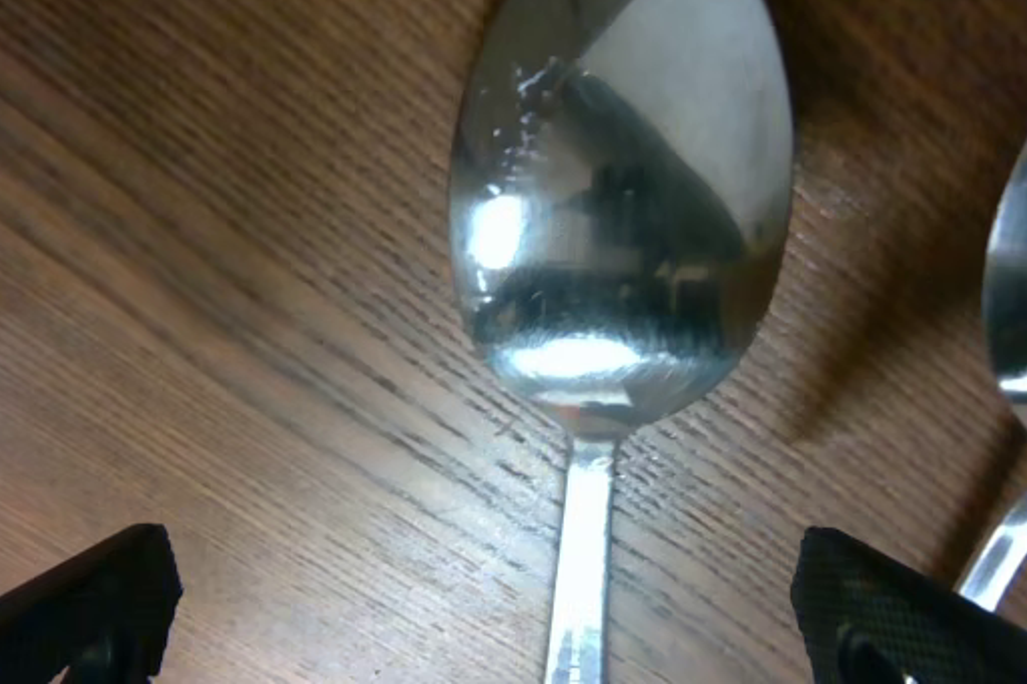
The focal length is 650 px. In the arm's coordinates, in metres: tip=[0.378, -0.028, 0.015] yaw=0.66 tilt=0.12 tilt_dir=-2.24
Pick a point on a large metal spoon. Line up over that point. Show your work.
Large metal spoon: at (624, 145)
Where the gripper would land: (493, 452)
Offset right in the picture ≈ 0.017 m
Offset up in the picture ≈ 0.058 m
Picture right, in the arm's axes = (cos(yaw), sin(yaw)) = (cos(0.66), sin(0.66)) = (0.790, 0.613)
Picture up, in the arm's axes = (-sin(yaw), cos(yaw)) = (-0.613, 0.790)
Move = offset right × picture right + offset up × picture up = 0.017 × (0.790, 0.613) + 0.058 × (-0.613, 0.790) = (-0.022, 0.056) m
New position = tip + move = (0.378, -0.028) + (-0.022, 0.056) = (0.356, 0.028) m
Distance to move = √((-0.022)² + 0.056²) = 0.060 m
Lined up before moving (within 0.02 m)? 0.060 ≥ 0.02, so no
